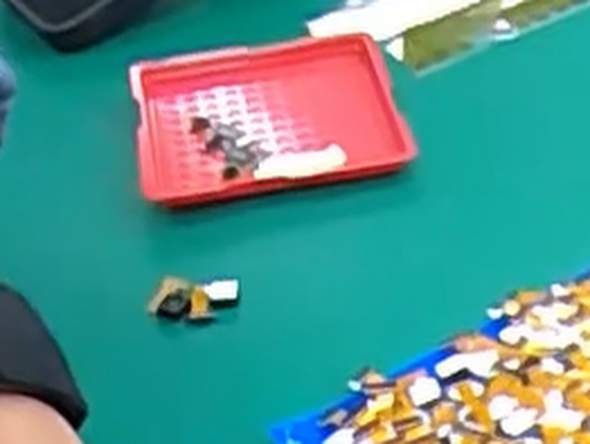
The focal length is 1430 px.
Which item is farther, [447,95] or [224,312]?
[447,95]

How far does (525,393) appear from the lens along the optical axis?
0.415 meters

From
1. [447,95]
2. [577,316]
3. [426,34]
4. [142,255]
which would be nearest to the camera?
[577,316]

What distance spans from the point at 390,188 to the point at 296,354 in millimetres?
95

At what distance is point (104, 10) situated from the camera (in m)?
0.669

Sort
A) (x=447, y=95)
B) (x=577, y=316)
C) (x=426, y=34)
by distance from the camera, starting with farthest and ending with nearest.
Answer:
(x=426, y=34), (x=447, y=95), (x=577, y=316)

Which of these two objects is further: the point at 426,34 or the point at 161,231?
the point at 426,34

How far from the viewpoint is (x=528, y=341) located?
43.2cm

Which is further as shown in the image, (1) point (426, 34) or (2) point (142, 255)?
(1) point (426, 34)

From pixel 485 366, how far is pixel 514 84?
0.149 metres

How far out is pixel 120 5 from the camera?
0.665 meters

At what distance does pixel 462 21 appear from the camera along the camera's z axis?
0.612m

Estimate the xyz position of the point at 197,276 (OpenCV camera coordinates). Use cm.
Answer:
(-3.3, 1.8, 48.0)

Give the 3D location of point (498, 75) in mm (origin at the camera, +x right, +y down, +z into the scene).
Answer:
(77, -55, 545)

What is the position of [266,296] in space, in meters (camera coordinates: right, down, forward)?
(-0.009, 0.024, 0.470)

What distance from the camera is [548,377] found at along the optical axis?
16.48 inches

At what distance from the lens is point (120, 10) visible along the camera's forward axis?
663 mm

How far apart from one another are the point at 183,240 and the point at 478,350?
0.118 m

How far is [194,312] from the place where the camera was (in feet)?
1.538

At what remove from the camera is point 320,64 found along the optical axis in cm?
57.2

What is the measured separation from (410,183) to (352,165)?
0.87 inches

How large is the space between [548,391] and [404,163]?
128 mm

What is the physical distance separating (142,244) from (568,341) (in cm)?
15.2
